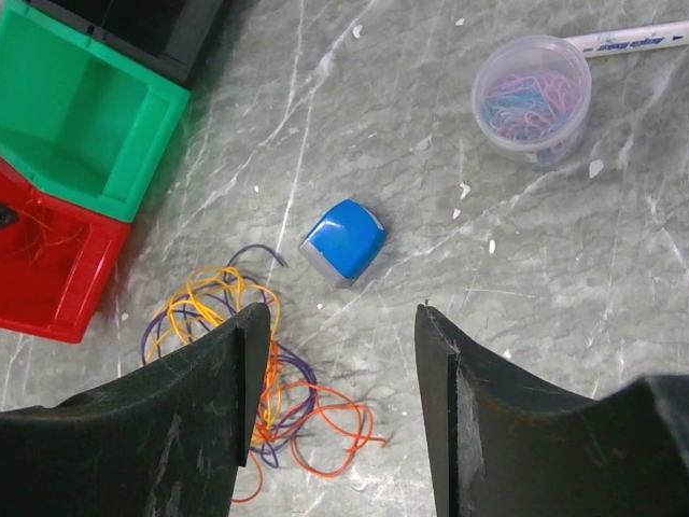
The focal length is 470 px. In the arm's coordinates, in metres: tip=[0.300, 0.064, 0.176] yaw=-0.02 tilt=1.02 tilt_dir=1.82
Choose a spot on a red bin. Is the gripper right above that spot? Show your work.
Red bin: pixel (29, 274)
Spot straight below the gripper: (456, 308)
Offset right in the image: about -0.411 m
Offset up in the image: about 0.030 m
Image right, in the arm's axes = (cos(yaw), sin(yaw)) = (cos(-0.02), sin(-0.02)) = (1.000, -0.020)
Image up, in the arm's axes = (-sin(yaw), cos(yaw)) = (0.020, 1.000)
Move = offset right * image right + offset up * image up = -0.411 * (1.000, -0.020) + 0.030 * (0.020, 1.000) = (-0.410, 0.038) m
Target = tip + move = (0.300, 0.064) + (-0.410, 0.038) = (-0.110, 0.102) m
Distance to move = sqrt((-0.410)^2 + 0.038^2) = 0.412 m
Lined up (within 0.02 m)? 0.412 >= 0.02, so no
